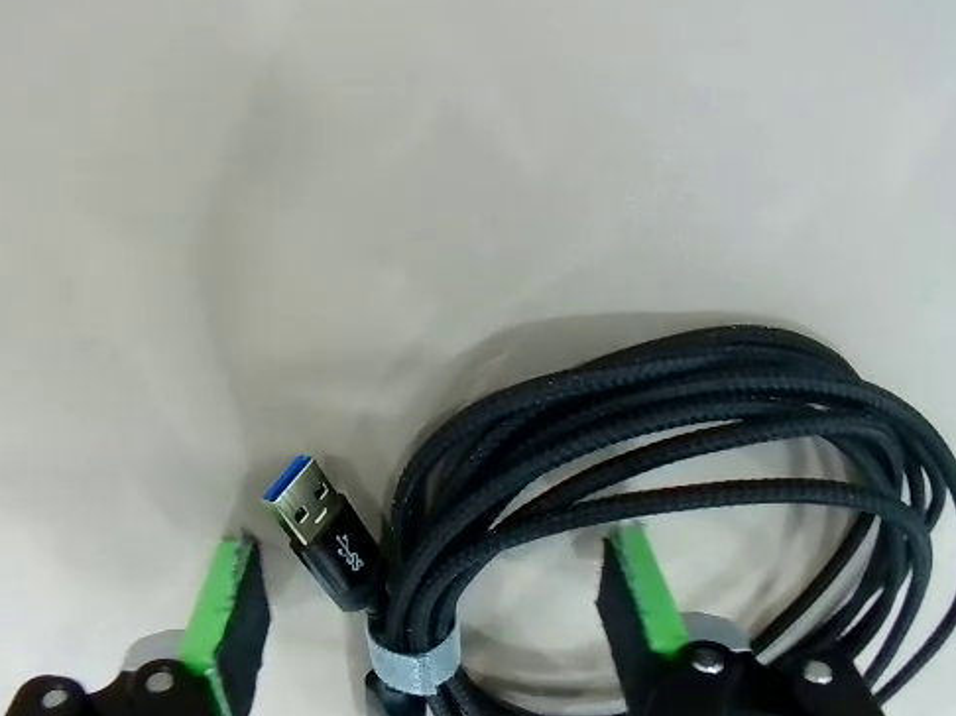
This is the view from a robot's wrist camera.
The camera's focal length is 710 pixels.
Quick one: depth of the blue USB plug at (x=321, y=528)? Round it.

5in

